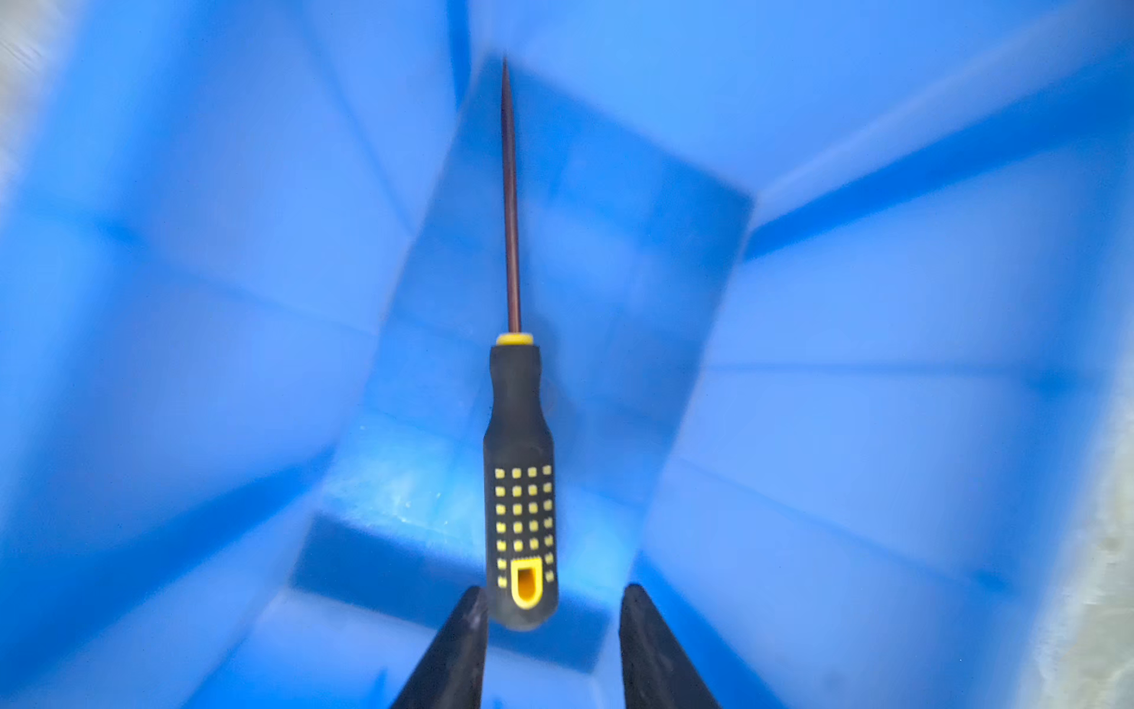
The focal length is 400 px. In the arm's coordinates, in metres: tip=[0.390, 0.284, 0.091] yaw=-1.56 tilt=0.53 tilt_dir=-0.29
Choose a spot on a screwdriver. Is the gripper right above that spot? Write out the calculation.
Screwdriver: pixel (518, 480)
Going straight down, the gripper lands at: (538, 539)
Offset right in the image ≈ -0.007 m
Offset up in the image ≈ 0.017 m
Image right, in the arm's axes = (cos(yaw), sin(yaw)) = (cos(-1.56), sin(-1.56)) = (0.011, -1.000)
Image up, in the arm's axes = (-sin(yaw), cos(yaw)) = (1.000, 0.011)
Move = offset right × image right + offset up × image up = -0.007 × (0.011, -1.000) + 0.017 × (1.000, 0.011) = (0.017, 0.007) m
Goal = tip + move = (0.390, 0.284) + (0.017, 0.007) = (0.407, 0.291) m
Length of the move = √(0.017² + 0.007²) = 0.018 m
Lined up (within 0.02 m)? 0.018 < 0.02, so yes
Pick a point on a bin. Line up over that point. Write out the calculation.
Bin: pixel (860, 308)
Going straight down, the gripper lands at: (538, 539)
Offset right in the image ≈ 0.081 m
Offset up in the image ≈ 0.066 m
Image right, in the arm's axes = (cos(yaw), sin(yaw)) = (cos(-1.56), sin(-1.56)) = (0.011, -1.000)
Image up, in the arm's axes = (-sin(yaw), cos(yaw)) = (1.000, 0.011)
Move = offset right × image right + offset up × image up = 0.081 × (0.011, -1.000) + 0.066 × (1.000, 0.011) = (0.067, -0.080) m
Goal = tip + move = (0.390, 0.284) + (0.067, -0.080) = (0.457, 0.204) m
Length of the move = √(0.067² + (-0.080)²) = 0.104 m
Lined up already (within 0.02 m)? 0.104 ≥ 0.02, so no
